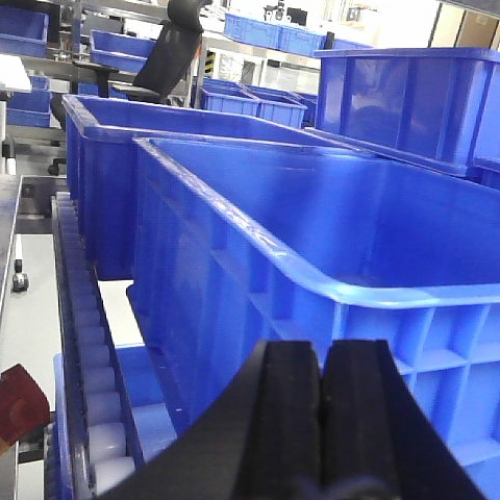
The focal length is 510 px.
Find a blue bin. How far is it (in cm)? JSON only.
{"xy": [422, 106], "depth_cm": 79.0}
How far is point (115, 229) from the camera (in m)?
0.561
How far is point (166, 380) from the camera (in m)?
0.375
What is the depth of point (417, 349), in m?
0.173
